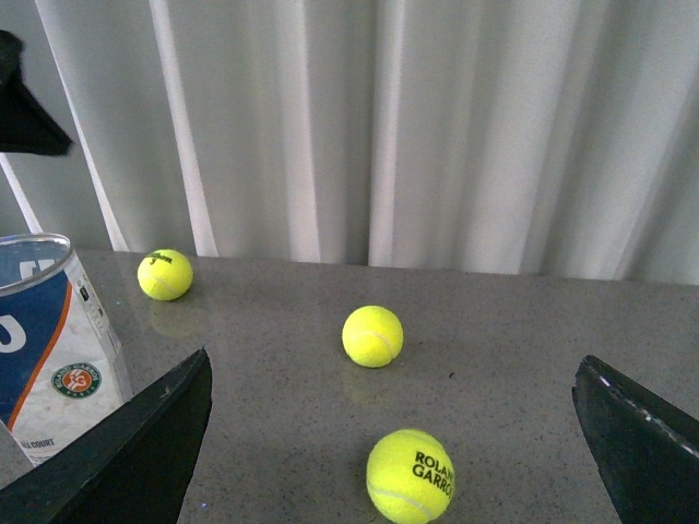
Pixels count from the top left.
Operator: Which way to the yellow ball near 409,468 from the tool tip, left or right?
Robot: right
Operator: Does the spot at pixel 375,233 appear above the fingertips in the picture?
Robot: yes
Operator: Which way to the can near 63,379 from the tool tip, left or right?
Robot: left
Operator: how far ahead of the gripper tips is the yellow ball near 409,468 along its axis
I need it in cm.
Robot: 11.6 centimetres
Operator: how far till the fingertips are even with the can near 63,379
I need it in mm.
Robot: 121 millimetres
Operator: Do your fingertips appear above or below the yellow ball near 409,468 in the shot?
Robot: above
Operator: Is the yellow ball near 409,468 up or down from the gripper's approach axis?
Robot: down
